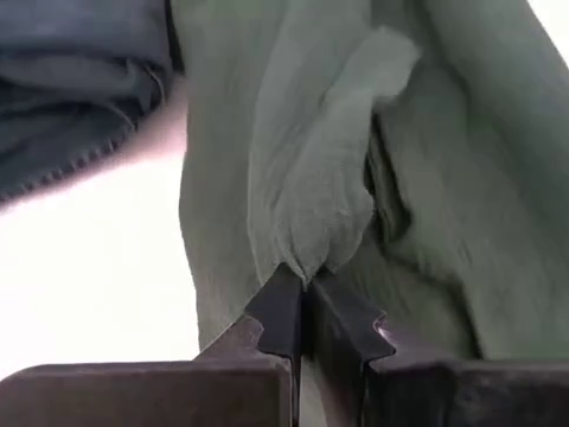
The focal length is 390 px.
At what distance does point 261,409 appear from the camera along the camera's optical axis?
3.6cm

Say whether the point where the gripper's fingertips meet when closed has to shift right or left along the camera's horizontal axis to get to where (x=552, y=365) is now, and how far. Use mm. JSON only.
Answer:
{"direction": "right", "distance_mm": 20}

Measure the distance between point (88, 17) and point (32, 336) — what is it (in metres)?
0.216

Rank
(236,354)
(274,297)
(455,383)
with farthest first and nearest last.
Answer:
(274,297) > (236,354) > (455,383)

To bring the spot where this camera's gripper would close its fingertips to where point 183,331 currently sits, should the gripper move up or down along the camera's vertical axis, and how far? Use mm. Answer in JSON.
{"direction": "down", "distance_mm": 58}

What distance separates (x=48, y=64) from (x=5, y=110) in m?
0.054

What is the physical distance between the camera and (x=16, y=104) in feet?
0.825

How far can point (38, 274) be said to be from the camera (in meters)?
0.268

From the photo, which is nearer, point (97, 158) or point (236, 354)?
point (236, 354)

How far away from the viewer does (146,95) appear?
0.847 feet

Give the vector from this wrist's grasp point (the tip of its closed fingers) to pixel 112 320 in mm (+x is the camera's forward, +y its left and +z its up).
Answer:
(145, 123, -53)

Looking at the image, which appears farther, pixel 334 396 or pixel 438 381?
pixel 334 396

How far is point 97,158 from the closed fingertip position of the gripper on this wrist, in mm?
234

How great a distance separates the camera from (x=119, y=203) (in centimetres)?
27.9

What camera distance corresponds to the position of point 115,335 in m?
0.252

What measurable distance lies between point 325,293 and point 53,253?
0.258 m

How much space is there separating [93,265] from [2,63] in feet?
0.462

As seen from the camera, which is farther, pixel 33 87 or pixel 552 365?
pixel 33 87

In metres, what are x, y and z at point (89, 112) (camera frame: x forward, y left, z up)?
(0.263, 0.137, 0.071)

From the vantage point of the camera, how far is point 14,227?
28.0 cm

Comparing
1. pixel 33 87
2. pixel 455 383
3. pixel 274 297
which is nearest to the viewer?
pixel 455 383

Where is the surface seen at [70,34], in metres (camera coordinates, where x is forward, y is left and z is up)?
(0.231, 0.132, 0.110)

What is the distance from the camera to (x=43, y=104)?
9.99 inches

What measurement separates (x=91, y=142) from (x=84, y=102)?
0.092 feet

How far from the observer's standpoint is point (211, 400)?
0.116ft

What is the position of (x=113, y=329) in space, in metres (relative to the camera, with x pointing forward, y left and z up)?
(0.253, 0.116, -0.078)
